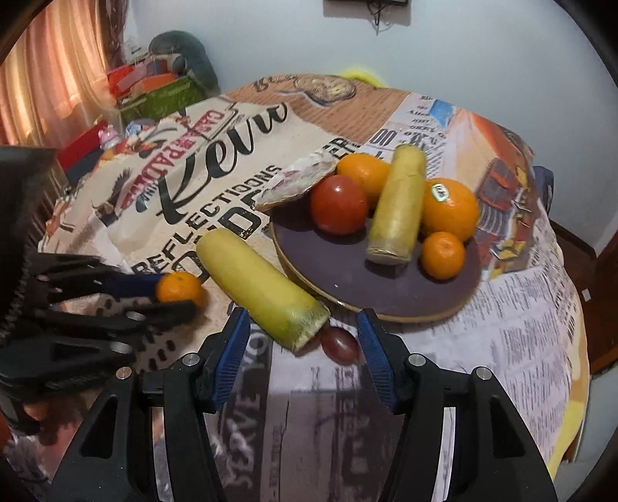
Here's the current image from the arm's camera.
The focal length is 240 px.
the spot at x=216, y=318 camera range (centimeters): 16.1
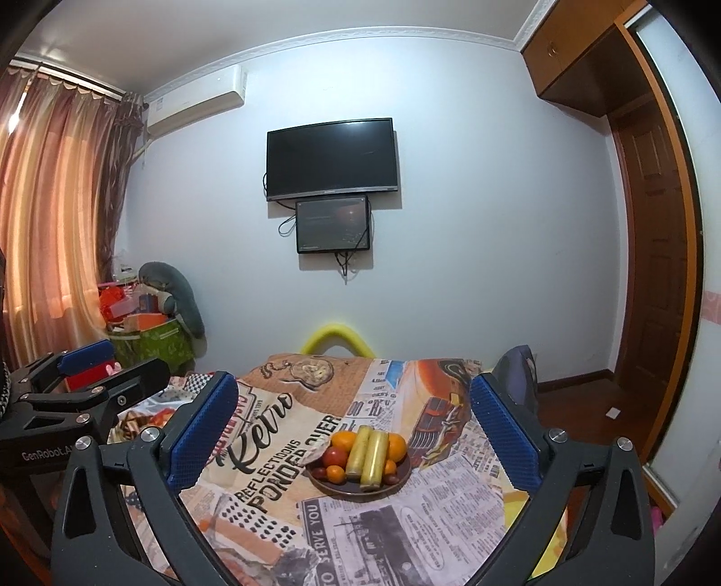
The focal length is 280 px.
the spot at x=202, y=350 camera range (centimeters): 170.4
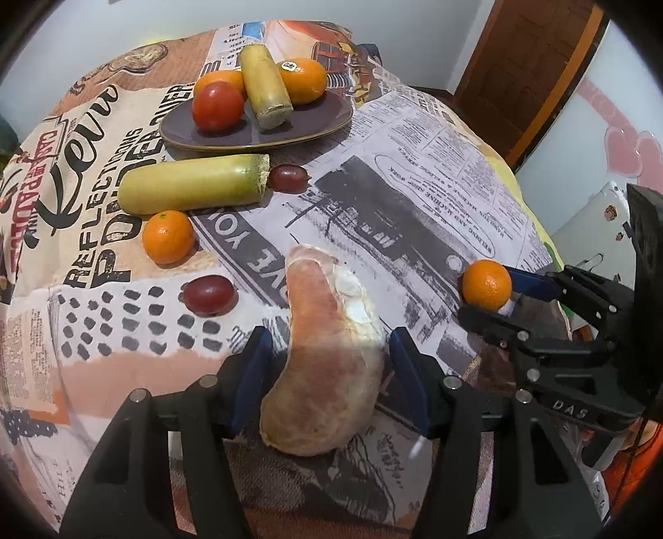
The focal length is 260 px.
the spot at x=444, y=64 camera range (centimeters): 138.1
